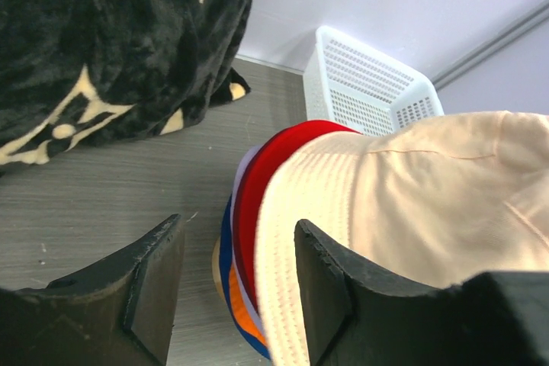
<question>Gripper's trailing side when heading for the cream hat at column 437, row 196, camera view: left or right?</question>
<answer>Left</answer>
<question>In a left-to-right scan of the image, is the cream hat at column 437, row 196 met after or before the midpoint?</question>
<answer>After</answer>
